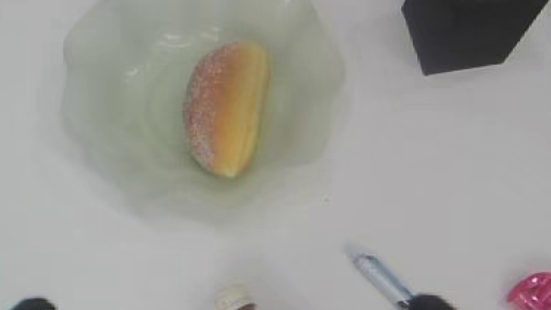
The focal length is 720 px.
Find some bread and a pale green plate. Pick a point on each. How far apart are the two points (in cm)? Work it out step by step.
Bread: pixel (225, 94), depth ≈ 54.0 cm
Pale green plate: pixel (134, 50), depth ≈ 60.8 cm
Offset in the image plane ≈ 8.7 cm
Depth offset = 60.8 − 54.0 = 6.8 cm
Distance = √(offset in the image plane² + depth offset²) = √(8.7² + 6.8²) = 11.0 cm
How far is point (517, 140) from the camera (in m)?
0.60
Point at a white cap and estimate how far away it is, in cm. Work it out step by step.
Pixel: (232, 298)
Edges: (215, 309), (247, 289)
Span in pixels = √((247 − 215)² + (309 − 289)²) = 38 px
Real span ≈ 2.6 cm
Distance = focal length × real span ÷ span in pixels = 720 × 2.6 ÷ 38 = 49.3 cm
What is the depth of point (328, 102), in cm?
55.1
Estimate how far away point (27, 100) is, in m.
0.61
